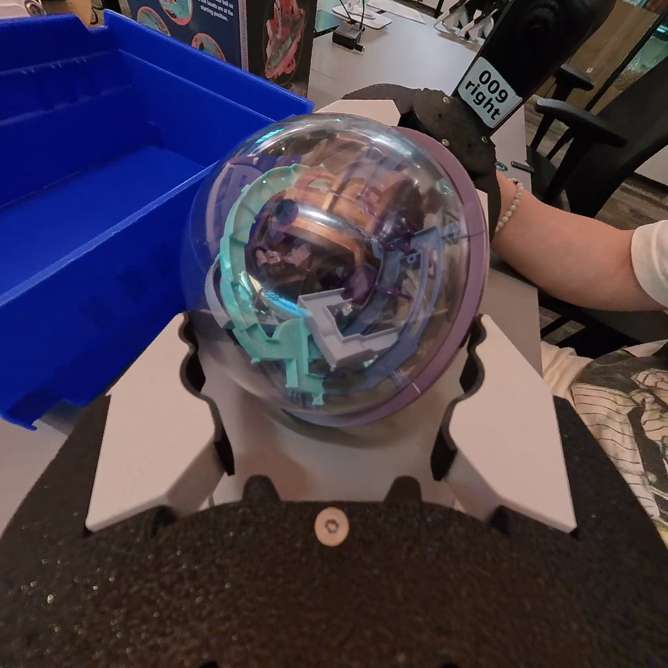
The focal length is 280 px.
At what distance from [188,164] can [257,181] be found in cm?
28.0

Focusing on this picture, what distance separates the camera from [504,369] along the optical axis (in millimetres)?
92

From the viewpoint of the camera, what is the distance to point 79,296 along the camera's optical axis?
0.418 ft

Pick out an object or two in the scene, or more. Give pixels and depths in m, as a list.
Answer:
- small shiny bead [348,307]: 0.112 m
- printed box [216,32]: 0.324 m
- maze ball [336,260]: 0.111 m
- blue plastic bin [108,216]: 0.259 m

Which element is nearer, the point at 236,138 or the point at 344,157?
the point at 344,157

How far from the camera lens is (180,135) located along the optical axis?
12.20 inches

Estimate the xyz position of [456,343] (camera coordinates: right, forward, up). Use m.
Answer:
(0.051, 0.116, -0.004)

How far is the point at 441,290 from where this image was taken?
0.113m

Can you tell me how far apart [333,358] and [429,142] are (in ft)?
0.332

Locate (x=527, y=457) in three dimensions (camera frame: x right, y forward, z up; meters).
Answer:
(0.045, 0.066, -0.029)

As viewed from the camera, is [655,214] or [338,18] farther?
[655,214]

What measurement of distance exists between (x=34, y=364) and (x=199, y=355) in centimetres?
9.2

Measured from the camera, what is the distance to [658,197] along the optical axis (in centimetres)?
283.9

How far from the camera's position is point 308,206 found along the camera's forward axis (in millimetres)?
112

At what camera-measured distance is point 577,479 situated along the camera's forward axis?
6.1 centimetres

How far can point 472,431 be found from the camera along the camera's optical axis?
0.235 ft

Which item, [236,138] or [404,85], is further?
[404,85]

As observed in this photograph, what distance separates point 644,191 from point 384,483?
438.5 centimetres
